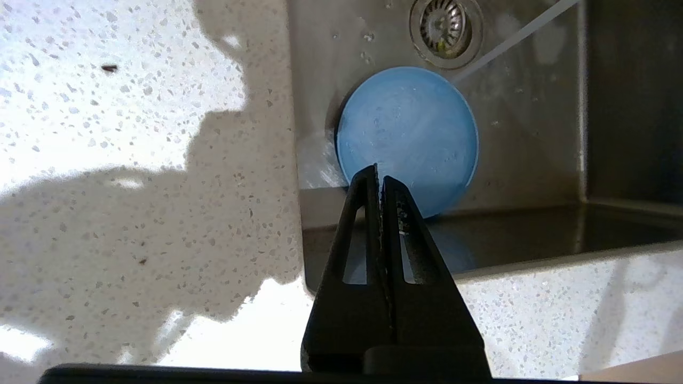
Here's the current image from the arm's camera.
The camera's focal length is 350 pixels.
Give me the range from the camera to the light-blue plate at <408, 134>. No need to be exact. Reply in plain English.

The camera is 46 centimetres from the light-blue plate at <408, 134>.

Give me the range from the camera to pixel <33, 356>. No need to be exact. Reply in plain English.

The camera is 19 centimetres from pixel <33, 356>.

Give me the range from the camera to pixel <111, 81>. No need to be exact. Reply in plain English.

The camera is 20 centimetres from pixel <111, 81>.

Give me the range from the camera to pixel <513, 142>. No need to be exact. Reply in plain English.

The camera is 52 centimetres from pixel <513, 142>.

Give me the range from the camera to pixel <40, 330>. No need to be exact. Reply in plain English.

The camera is 19 centimetres from pixel <40, 330>.

